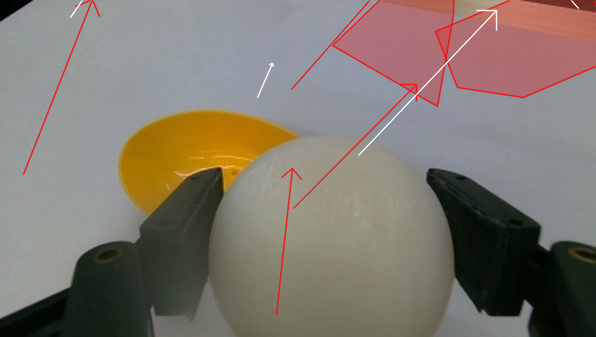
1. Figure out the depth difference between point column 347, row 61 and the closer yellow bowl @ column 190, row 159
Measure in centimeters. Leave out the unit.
7.6
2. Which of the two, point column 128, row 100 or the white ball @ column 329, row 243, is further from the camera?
point column 128, row 100
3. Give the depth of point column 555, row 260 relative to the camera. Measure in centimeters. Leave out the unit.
6.1
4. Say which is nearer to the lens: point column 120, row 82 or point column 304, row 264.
point column 304, row 264
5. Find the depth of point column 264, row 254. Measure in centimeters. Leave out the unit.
6.6
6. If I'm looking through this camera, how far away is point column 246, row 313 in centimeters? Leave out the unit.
6.8
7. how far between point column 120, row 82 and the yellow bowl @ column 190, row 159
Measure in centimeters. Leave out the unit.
15.5
